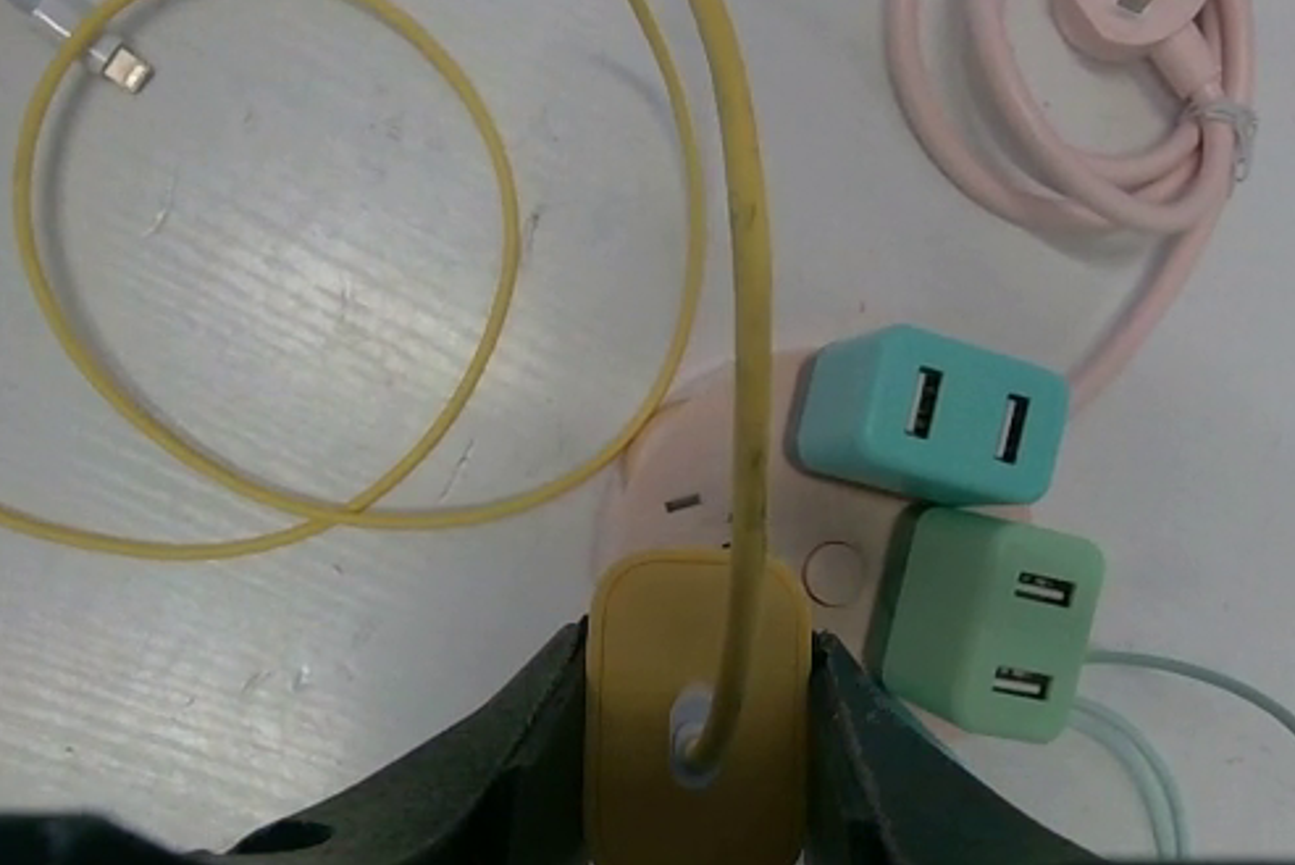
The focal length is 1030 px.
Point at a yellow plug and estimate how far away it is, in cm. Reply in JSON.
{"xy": [663, 832], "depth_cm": 13.0}
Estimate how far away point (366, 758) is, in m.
0.236
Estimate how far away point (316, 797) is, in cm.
23.4
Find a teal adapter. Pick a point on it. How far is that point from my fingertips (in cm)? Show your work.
Where the fingertips would meet: pixel (709, 652), depth ≈ 14.9 cm
Teal adapter: pixel (925, 416), depth ≈ 18.2 cm
Ahead = object depth - fingertip depth = 18.2 - 14.9 = 3.3 cm
Right of the fingertips ≈ 3.7 cm
Down from the fingertips ≈ -3.8 cm
Straight-line distance = √(ahead² + right² + down²) = √(3.3² + 3.7² + (-3.8)²) = 6.2 cm
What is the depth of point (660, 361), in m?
0.244
